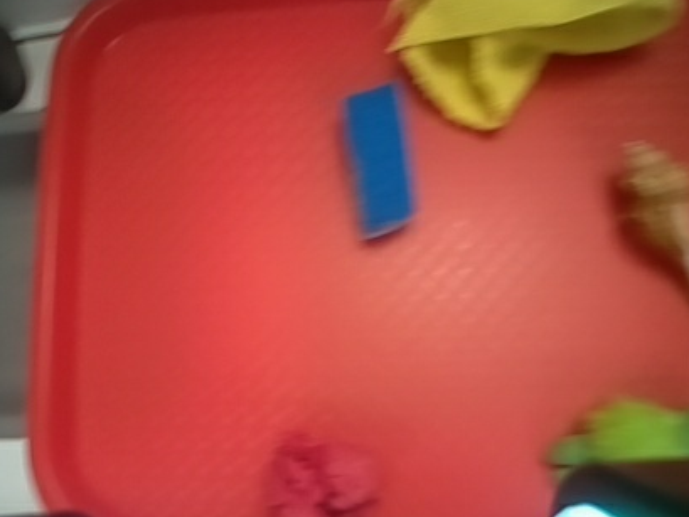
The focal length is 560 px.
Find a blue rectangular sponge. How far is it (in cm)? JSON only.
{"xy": [376, 145], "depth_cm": 25.0}
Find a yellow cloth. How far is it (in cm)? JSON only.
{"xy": [489, 19], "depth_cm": 24.1}
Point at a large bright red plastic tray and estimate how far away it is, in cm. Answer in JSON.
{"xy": [219, 314], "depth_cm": 26.3}
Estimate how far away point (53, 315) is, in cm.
25.7
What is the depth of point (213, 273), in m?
0.266
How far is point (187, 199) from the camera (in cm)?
27.2
